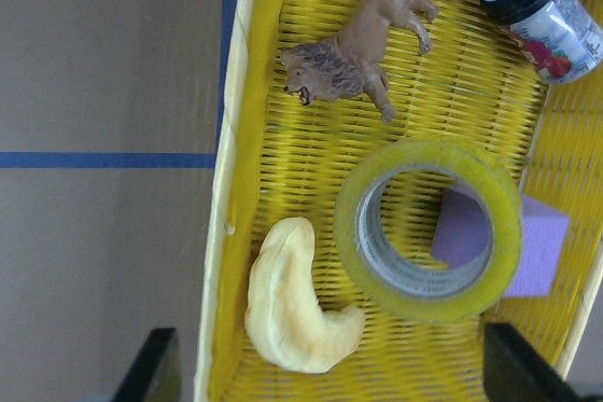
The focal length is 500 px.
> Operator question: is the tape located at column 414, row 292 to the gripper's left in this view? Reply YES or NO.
NO.
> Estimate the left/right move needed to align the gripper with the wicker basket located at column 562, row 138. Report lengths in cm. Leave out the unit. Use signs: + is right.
17.4
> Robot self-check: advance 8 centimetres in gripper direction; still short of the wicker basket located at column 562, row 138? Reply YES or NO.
YES.
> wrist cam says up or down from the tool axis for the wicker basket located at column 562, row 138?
up
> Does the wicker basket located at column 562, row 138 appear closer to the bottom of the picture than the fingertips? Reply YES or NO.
NO.
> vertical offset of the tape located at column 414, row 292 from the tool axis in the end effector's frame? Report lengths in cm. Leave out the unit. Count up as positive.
-3.3
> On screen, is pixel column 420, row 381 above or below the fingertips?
Below.
